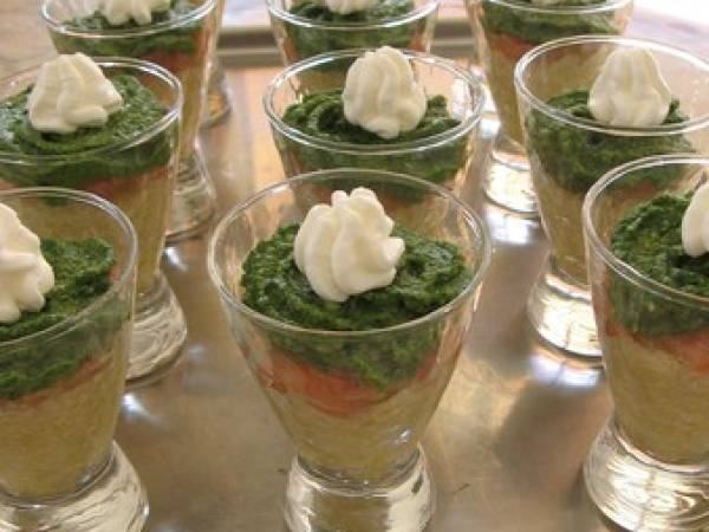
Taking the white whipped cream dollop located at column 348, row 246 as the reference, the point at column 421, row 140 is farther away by 69mm.
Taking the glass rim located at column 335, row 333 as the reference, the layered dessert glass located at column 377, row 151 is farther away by 74mm.
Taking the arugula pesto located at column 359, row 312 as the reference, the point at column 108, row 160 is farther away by 61mm.
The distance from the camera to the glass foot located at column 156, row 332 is 414mm.
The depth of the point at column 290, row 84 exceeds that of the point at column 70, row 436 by 90mm.
